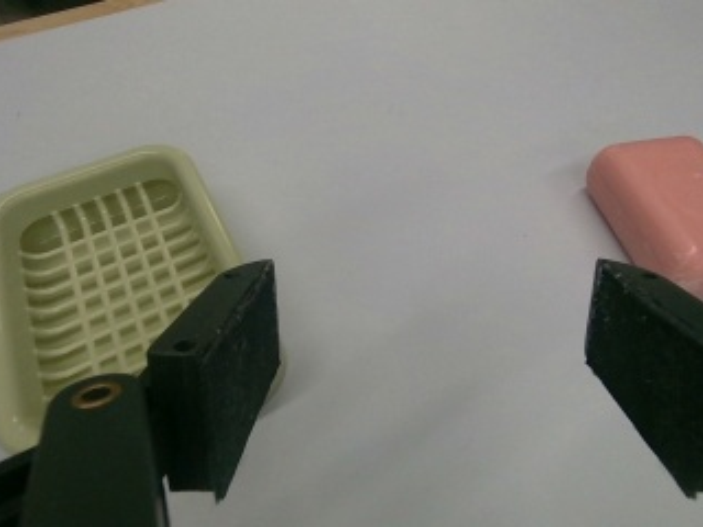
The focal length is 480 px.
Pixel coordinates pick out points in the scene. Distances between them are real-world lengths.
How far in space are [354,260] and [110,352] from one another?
101 mm

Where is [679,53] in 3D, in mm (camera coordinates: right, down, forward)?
(219, -140, 301)

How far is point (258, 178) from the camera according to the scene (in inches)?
9.68

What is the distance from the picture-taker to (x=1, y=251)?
18.7 centimetres

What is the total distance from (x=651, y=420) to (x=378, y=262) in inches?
5.62

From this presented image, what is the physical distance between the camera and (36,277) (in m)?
0.194

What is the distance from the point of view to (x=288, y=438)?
0.169 m

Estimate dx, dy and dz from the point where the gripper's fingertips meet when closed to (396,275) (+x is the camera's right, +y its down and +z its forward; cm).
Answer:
(0.3, -0.2, 9.5)

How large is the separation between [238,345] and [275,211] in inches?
6.27

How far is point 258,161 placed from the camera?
0.254 metres

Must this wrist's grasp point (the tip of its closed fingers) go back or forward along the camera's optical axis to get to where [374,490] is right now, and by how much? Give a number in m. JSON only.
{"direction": "forward", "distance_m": 0.045}

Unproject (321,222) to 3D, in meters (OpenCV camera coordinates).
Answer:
(-0.014, -0.019, 0.227)

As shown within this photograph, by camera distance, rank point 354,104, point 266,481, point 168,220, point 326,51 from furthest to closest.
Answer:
point 326,51, point 354,104, point 168,220, point 266,481

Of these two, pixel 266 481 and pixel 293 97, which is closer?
pixel 266 481

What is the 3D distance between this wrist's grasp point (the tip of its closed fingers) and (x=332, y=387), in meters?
0.081

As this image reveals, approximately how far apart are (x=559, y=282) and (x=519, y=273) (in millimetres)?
17

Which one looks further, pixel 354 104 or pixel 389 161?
pixel 354 104

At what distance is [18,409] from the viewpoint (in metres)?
0.149

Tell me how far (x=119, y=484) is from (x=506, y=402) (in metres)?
0.147

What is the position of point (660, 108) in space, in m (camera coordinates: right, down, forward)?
(0.183, -0.092, 0.269)

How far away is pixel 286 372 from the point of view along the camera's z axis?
184 mm

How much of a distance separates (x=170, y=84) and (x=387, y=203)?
0.537ft

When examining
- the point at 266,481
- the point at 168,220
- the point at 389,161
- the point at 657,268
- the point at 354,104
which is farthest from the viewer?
the point at 354,104

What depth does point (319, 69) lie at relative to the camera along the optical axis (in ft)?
0.988

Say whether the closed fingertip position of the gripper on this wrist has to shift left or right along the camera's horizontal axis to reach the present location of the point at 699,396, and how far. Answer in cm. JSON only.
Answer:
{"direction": "right", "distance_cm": 3.4}

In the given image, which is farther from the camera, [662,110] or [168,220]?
[662,110]

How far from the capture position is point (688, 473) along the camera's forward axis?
6.9cm
